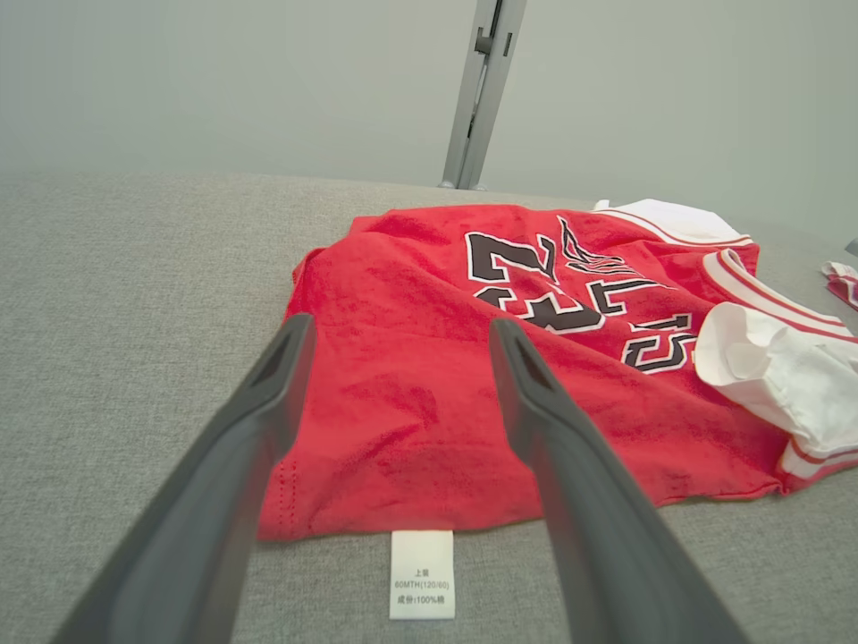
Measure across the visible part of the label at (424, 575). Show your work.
Real size ≈ 2.6 cm
Endpoints: (390, 575), (454, 575)
Size in pixels = 454 - 390 = 64 px
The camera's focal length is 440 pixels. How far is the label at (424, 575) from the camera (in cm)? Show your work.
Distance from the camera = focal length · real size / size in pixels = 440 · 2.6 / 64 = 17.9 cm
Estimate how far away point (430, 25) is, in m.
0.685
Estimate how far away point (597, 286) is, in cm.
29.6
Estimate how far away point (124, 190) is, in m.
0.379
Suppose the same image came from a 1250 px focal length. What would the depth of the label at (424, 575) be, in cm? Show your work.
Distance from the camera = focal length · real size / size in pixels = 1250 · 2.6 / 64 = 50.8 cm
